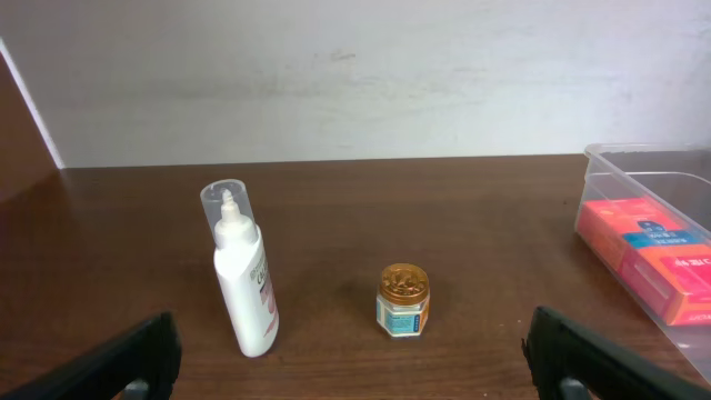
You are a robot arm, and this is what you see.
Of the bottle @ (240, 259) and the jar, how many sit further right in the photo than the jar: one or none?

None.

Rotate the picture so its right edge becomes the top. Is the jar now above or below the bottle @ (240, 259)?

Above.

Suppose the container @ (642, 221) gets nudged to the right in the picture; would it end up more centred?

No.

